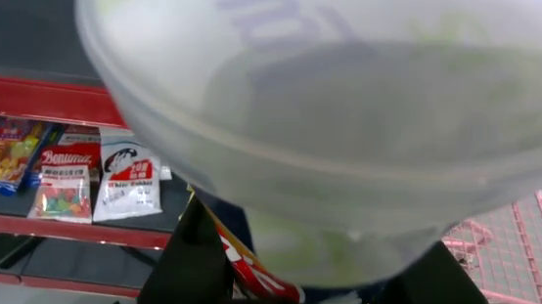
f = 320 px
depth of the point at 48,7 -> 364 mm
How much deeper does the point at 1,301 sit in the image than the point at 24,21? -> 624 mm
Going by depth from the camera, is the point at 18,267 the nearer one relative to the point at 88,99? (yes/no) -> no
